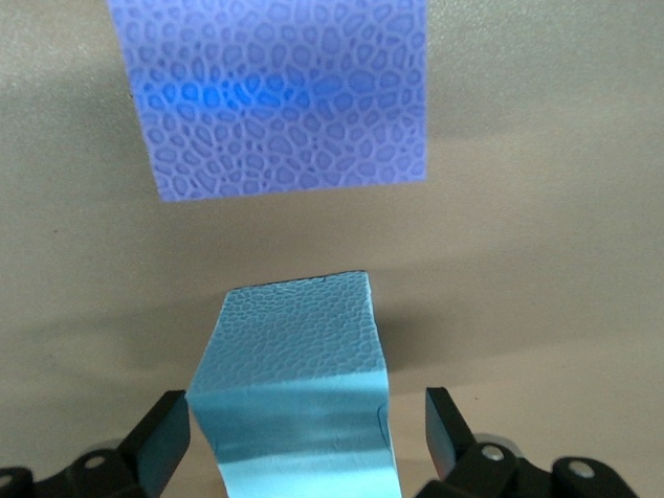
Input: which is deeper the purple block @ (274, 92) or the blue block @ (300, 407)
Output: The blue block.
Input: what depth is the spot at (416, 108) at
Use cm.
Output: About 8.1 centimeters.
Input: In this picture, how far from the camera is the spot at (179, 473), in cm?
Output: About 22.2 centimeters.
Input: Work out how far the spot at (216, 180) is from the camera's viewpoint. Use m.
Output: About 0.088 meters.
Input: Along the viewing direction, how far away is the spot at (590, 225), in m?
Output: About 0.160 meters.
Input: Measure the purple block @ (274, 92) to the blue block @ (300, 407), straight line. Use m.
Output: About 0.084 meters.
